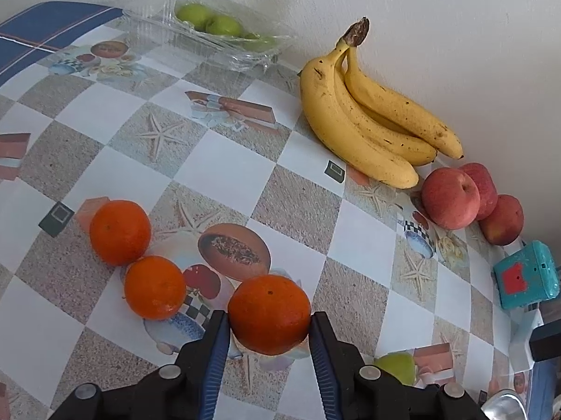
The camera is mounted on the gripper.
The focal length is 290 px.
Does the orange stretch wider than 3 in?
No
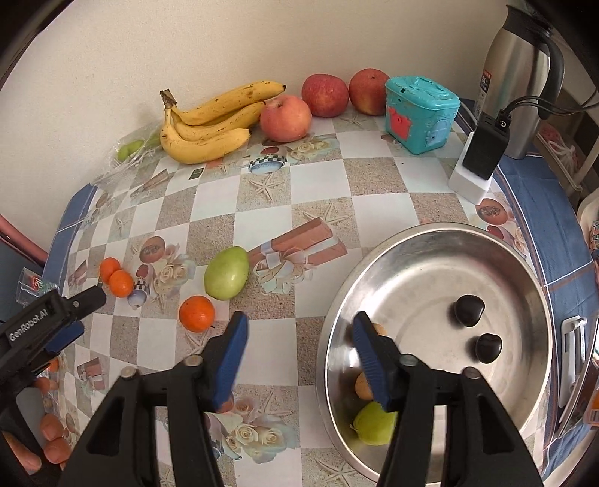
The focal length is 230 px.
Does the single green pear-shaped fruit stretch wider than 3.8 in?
No
